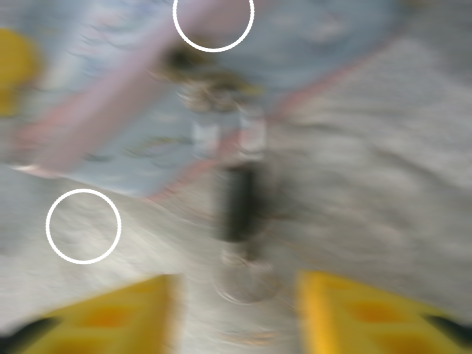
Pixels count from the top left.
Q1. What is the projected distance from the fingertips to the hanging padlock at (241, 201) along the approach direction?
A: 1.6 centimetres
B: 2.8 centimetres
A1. B

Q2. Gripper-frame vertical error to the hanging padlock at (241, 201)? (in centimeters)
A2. 1.6 centimetres up

